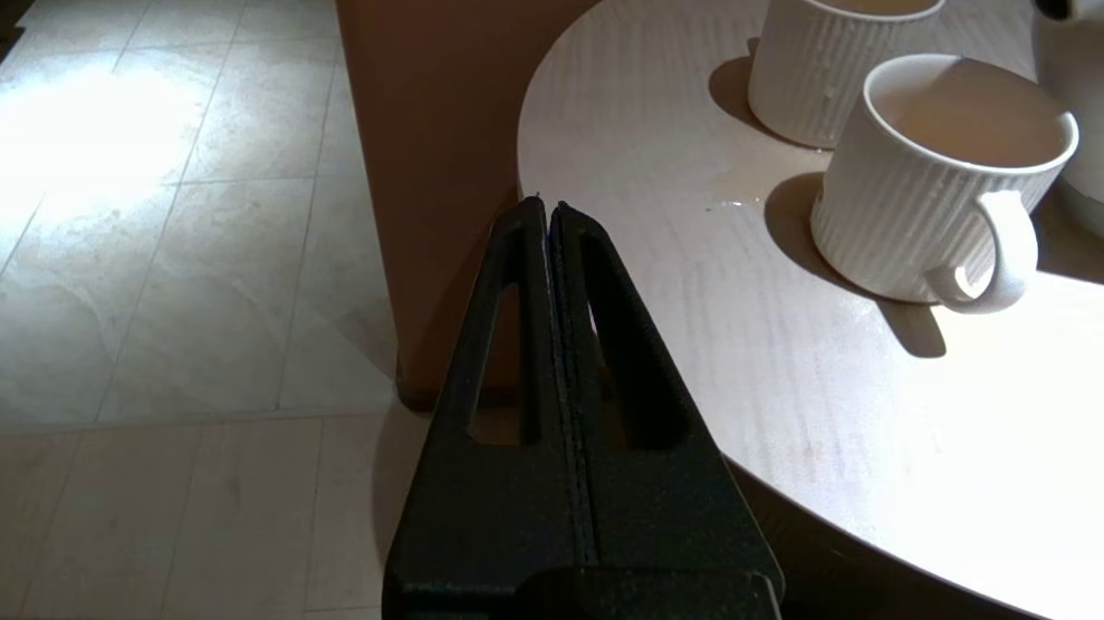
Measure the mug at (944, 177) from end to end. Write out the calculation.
Physical size ≈ 12.4 cm
Opposite edges: (903, 300), (983, 63)
Apparent size = √((983 − 903)² + (300 − 63)²) = 250 px
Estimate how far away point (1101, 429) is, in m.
0.319
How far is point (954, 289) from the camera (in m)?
0.338
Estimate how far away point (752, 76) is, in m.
0.480
